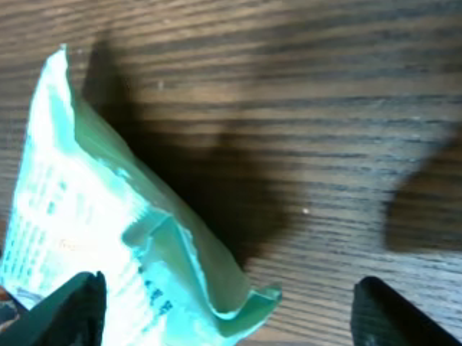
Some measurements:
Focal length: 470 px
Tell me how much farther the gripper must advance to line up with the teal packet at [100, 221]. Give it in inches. 0.7 in
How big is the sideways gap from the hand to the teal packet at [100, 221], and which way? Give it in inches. 1.2 in left
